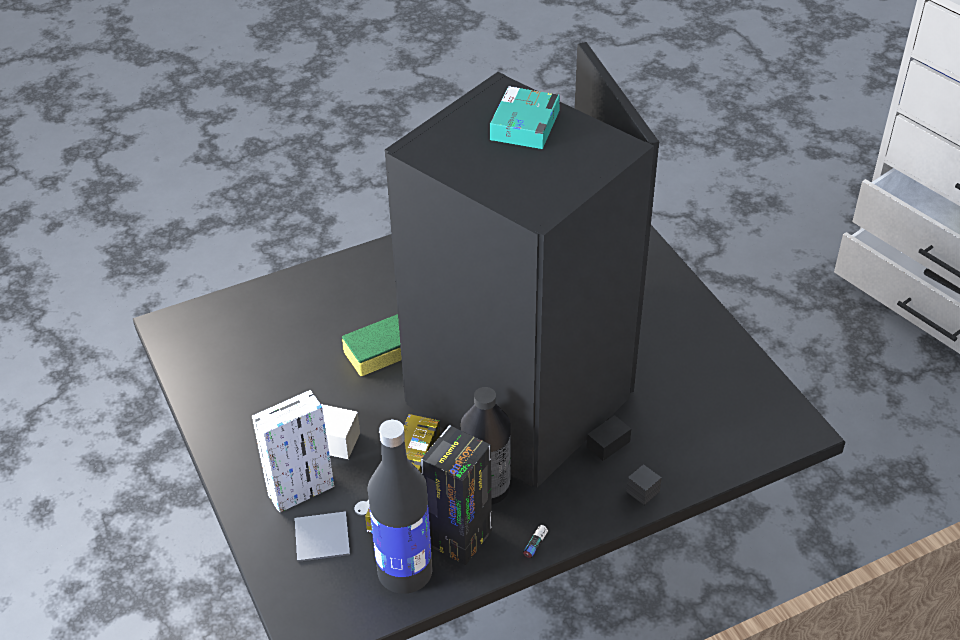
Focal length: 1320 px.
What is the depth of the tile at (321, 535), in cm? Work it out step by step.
Actual size ≈ 7.1 cm
Endpoints: (296, 539), (347, 533)
Size in the image = √((347 - 296)² + (539 - 533)²) = 51 px
Distance = focal length · actual size / size in the image = 1320 · 7.1 / 51 = 183.8 cm
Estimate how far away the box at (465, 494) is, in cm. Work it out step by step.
Actual size ≈ 9.1 cm
Endpoints: (427, 495), (491, 494)
Size in the image = √((491 - 427)² + (495 - 494)²) = 64 px
Distance = focal length · actual size / size in the image = 1320 · 9.1 / 64 = 187.7 cm
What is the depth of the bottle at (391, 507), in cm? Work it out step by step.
Actual size ≈ 7.3 cm
Endpoints: (370, 509), (427, 504)
Size in the image = √((427 - 370)² + (509 - 504)²) = 57 px
Distance = focal length · actual size / size in the image = 1320 · 7.3 / 57 = 169.1 cm
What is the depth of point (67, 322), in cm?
313.3
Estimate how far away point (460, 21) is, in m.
4.03
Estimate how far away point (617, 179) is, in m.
1.67
